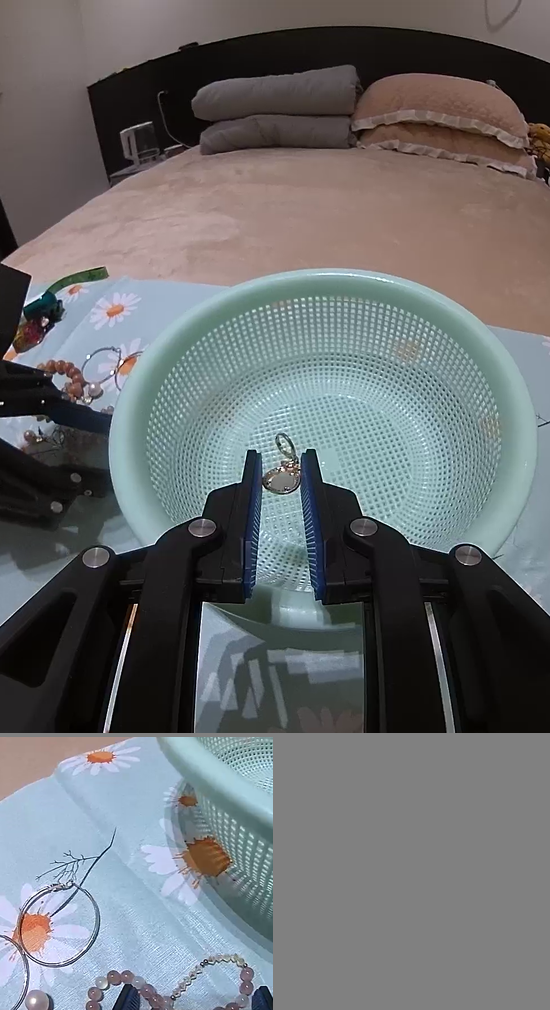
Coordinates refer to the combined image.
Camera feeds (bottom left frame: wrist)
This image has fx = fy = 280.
point-to-point distance the pearl earring at 39,1007–the spot at 35,805: 14 cm.
camera depth of the spot at 35,805: 19 cm.
the spot at 197,919 depth from viewpoint: 13 cm.
